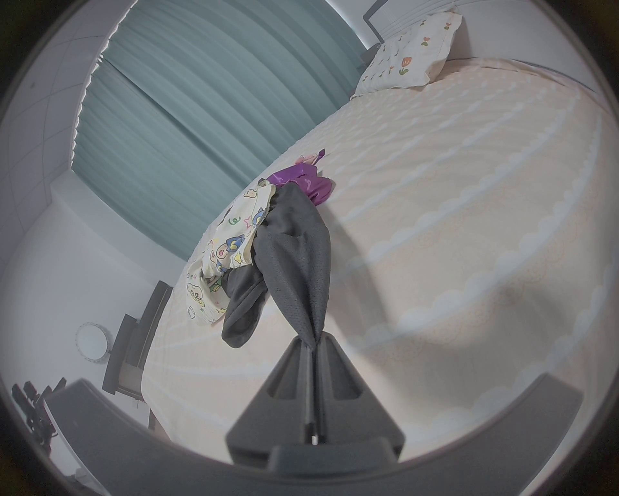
1. Order pixel (310, 215) and pixel (168, 218) by distance to the camera: which is closest?
Pixel (310, 215).
2. Looking at this photo, what's the depth of pixel (216, 126)? Answer in cm.
~111.9 centimeters.
3. I want to know how far pixel (170, 341) is from the camera. Answer in cm.
~45.2 centimeters.
4. What's the distance between pixel (170, 341) and pixel (310, 215)? Answer in cm.
~68.2 centimeters.
5. Checking: how far is pixel (447, 295) from my camera right now? Answer in cm.
~10.0 centimeters.
